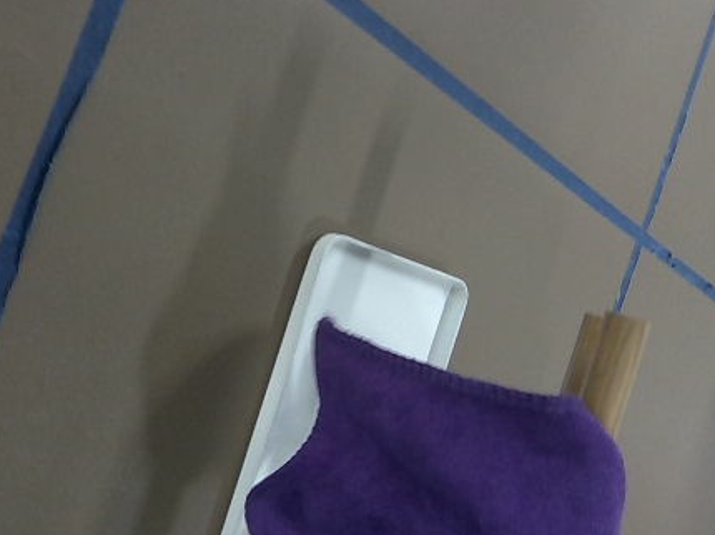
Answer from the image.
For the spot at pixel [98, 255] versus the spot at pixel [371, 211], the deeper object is the spot at pixel [371, 211].
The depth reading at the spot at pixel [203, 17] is 282mm.
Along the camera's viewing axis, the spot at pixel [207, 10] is 282mm out.
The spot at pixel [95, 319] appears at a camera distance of 277mm.
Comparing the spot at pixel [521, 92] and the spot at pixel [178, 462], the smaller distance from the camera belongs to the spot at pixel [178, 462].
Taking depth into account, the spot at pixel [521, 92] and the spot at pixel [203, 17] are 201mm apart.
